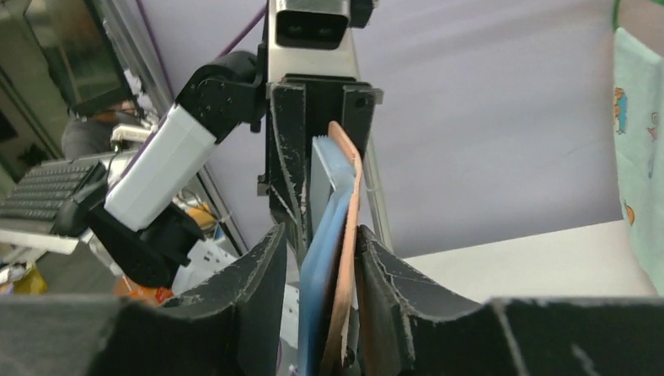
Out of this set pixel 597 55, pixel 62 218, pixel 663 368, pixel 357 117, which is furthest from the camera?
pixel 597 55

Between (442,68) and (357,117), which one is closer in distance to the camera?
(357,117)

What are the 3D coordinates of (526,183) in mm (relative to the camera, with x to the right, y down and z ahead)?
(371, -9, 701)

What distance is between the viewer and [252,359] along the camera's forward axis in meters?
0.073

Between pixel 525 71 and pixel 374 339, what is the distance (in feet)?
2.122

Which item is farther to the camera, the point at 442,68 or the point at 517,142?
the point at 517,142

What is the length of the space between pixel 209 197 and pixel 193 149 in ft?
1.428

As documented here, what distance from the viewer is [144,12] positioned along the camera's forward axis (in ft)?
2.058

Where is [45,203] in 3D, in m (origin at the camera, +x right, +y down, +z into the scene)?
(-0.498, 0.027, 0.617)

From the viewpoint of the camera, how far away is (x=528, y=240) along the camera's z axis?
0.705m

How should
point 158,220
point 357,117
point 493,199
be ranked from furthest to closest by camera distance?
point 493,199, point 158,220, point 357,117

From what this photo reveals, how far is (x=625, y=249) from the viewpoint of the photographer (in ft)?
2.032

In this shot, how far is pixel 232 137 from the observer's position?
727 millimetres

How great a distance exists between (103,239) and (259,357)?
42.8 cm

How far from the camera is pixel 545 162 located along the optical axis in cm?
67.7

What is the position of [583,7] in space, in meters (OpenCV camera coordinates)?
(0.378, -0.272, 0.553)

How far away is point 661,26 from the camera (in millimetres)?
547

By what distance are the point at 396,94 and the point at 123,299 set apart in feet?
2.148

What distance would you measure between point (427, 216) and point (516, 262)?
0.185m

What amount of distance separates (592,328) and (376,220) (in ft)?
1.742

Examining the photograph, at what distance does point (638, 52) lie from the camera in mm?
455

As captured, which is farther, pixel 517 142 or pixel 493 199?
pixel 493 199

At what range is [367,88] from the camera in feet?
0.774
